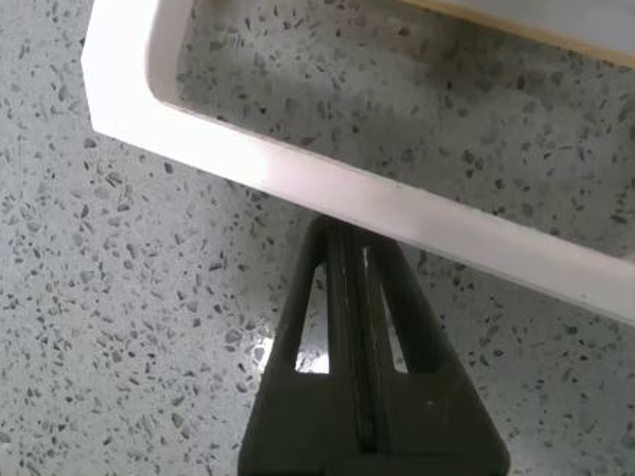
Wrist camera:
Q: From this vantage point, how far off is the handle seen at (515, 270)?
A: 9.4 centimetres.
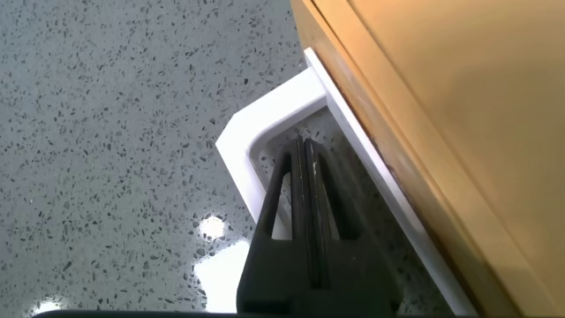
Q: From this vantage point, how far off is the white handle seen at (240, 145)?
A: 12.4 centimetres.
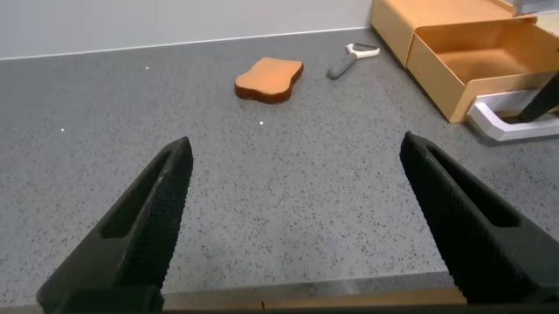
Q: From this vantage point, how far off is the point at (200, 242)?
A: 28.6 centimetres.
